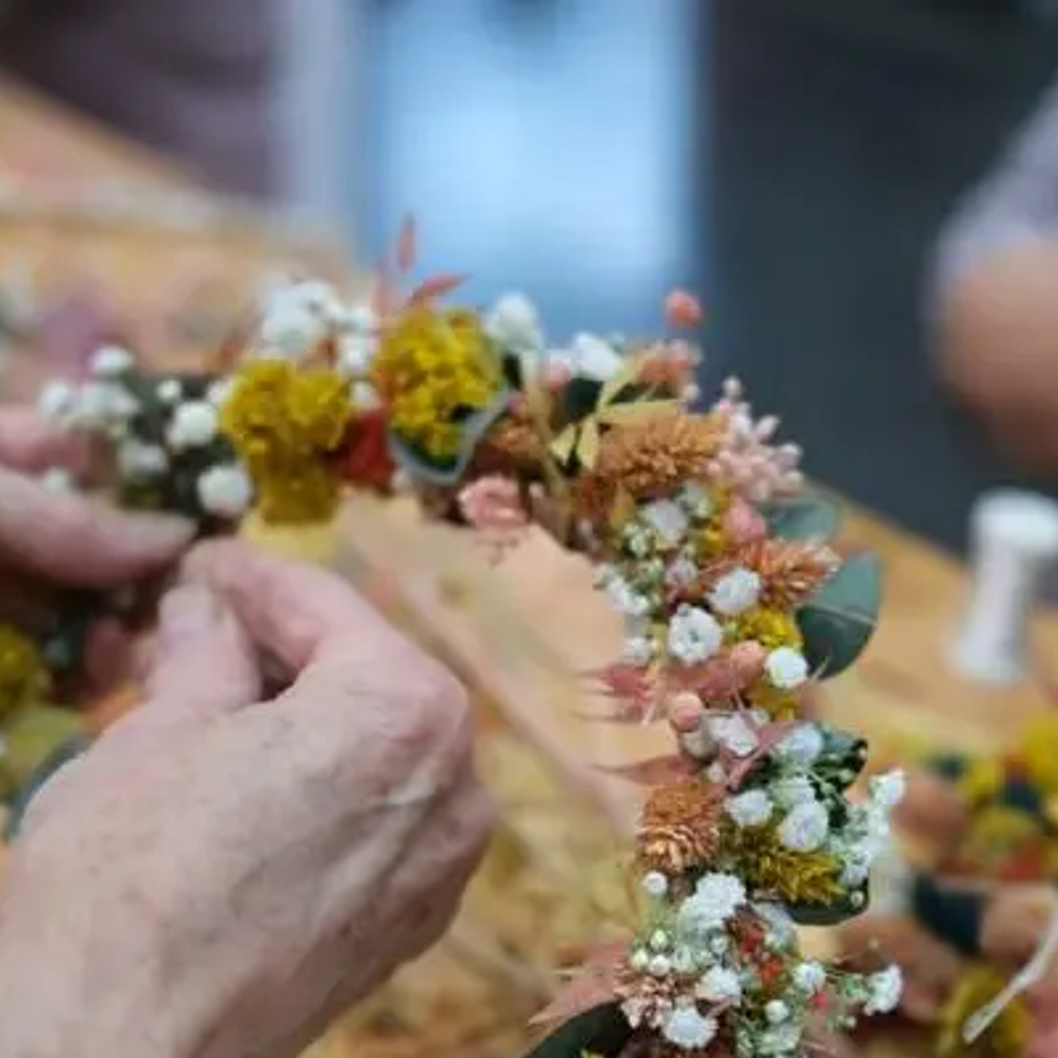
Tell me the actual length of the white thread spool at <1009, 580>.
Roughly 2.2 inches at its longest.

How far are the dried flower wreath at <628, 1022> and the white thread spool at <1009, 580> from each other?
approx 13.1 inches

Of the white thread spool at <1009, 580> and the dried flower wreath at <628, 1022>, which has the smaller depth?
The dried flower wreath is nearer.

